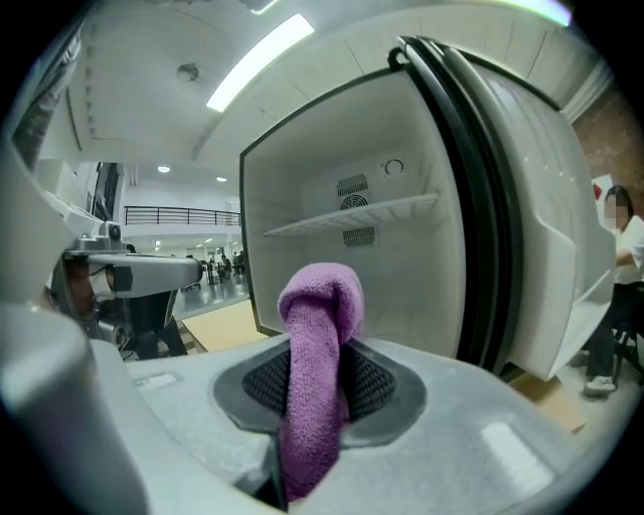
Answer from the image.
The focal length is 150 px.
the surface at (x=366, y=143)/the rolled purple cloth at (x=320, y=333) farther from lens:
the surface at (x=366, y=143)
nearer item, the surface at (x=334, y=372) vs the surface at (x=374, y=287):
the surface at (x=334, y=372)
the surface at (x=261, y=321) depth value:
33 centimeters
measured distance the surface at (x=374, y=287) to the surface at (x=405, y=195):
24 centimeters
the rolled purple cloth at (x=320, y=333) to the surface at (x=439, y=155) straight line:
21 centimeters
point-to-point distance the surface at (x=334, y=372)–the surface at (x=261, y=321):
31 centimeters
